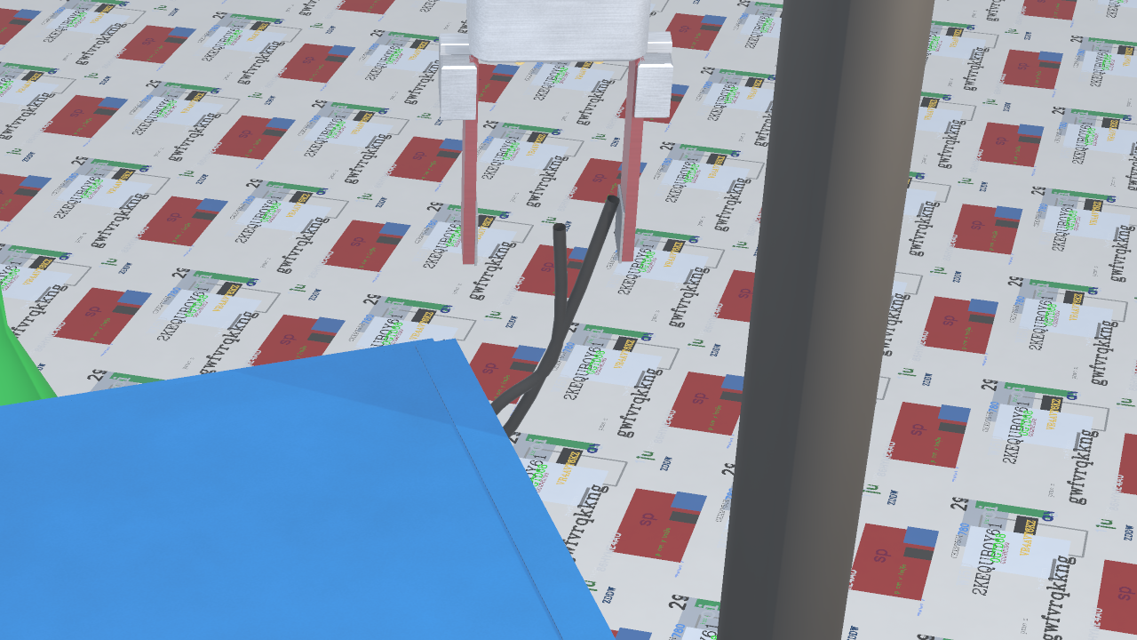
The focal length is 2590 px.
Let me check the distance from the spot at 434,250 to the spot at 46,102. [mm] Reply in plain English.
The spot at 434,250 and the spot at 46,102 are 790 millimeters apart.
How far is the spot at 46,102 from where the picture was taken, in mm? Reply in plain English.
The spot at 46,102 sits 4051 millimeters from the camera.
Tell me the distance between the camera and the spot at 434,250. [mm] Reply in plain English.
Along the camera's viewing axis, the spot at 434,250 is 3638 millimeters out.
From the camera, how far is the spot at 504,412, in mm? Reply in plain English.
The spot at 504,412 appears at a camera distance of 3270 millimeters.
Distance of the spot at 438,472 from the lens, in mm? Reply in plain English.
The range from the camera to the spot at 438,472 is 894 millimeters.
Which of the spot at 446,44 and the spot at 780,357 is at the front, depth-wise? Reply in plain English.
When the spot at 446,44 and the spot at 780,357 are compared by distance to the camera, the closer is the spot at 780,357.
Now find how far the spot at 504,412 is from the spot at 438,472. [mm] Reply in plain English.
Going straight from the spot at 438,472 to the spot at 504,412 covers 2377 millimeters.
